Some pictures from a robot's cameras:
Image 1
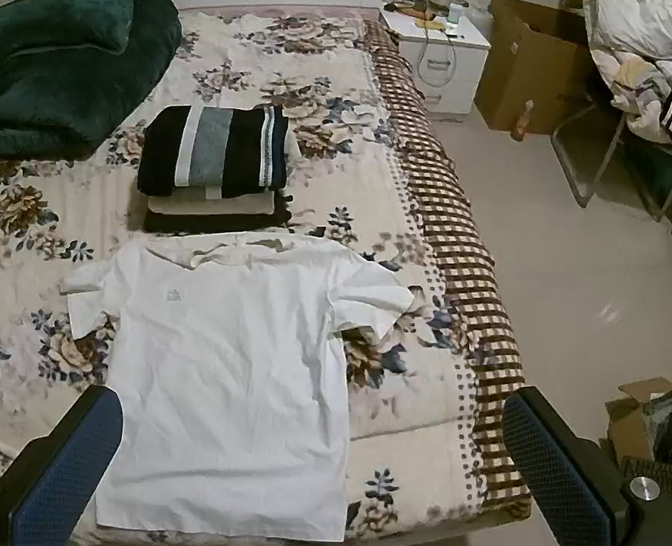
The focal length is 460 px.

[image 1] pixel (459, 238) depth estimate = 102.9 centimeters.
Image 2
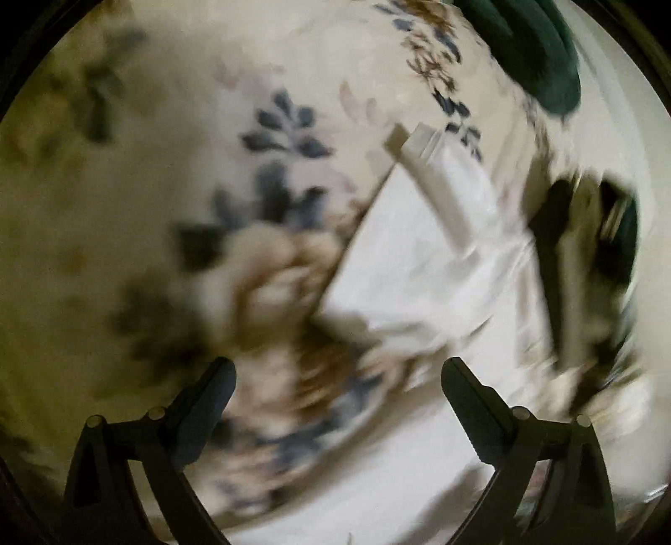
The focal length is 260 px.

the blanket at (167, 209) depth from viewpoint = 9.4 centimeters.
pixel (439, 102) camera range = 16.4 centimeters.
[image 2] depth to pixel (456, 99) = 17.6 centimeters.
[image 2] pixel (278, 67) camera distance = 10.1 centimeters.
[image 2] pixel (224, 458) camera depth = 11.3 centimeters.
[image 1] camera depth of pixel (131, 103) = 117.6 centimeters.
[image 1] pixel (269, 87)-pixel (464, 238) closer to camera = Pixel (464, 238).
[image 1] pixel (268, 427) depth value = 73.0 centimeters.
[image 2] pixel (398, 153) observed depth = 14.7 centimeters.
